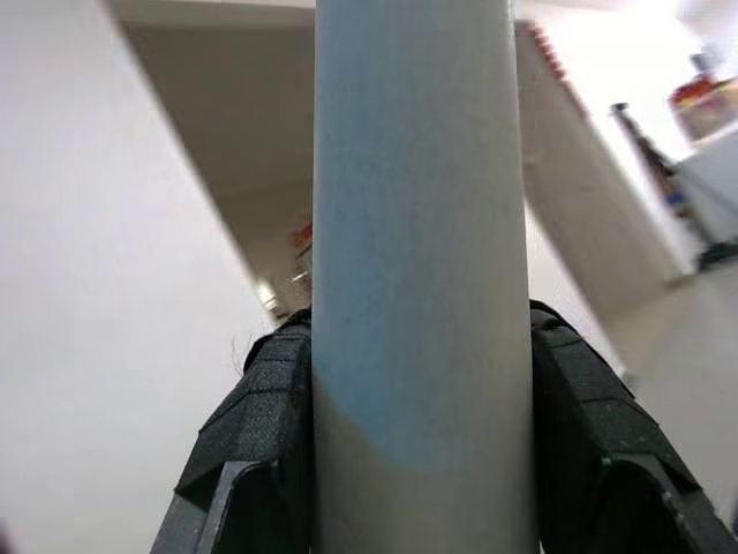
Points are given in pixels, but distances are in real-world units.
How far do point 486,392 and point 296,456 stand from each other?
1.11 inches

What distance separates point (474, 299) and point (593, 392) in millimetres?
21

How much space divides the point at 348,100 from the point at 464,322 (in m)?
0.037

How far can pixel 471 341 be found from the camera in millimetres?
66

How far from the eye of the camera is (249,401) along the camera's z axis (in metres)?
0.066

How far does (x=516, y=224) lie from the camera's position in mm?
72

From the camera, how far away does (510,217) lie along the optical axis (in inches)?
2.79

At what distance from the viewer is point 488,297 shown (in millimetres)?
68

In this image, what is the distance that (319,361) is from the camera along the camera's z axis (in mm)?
72

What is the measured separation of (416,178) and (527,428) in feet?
0.137

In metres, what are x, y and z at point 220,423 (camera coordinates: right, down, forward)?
(-0.021, 0.021, 0.064)

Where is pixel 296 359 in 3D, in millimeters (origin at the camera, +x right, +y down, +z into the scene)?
(-11, 14, 73)

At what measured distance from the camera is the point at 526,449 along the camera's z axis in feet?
0.231

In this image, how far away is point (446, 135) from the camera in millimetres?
67

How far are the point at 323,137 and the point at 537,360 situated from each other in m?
0.050

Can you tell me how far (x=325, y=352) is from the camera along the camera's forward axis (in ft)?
0.234

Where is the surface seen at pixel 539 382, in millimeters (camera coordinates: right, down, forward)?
(27, 18, 74)

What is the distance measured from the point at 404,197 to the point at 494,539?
5.1cm
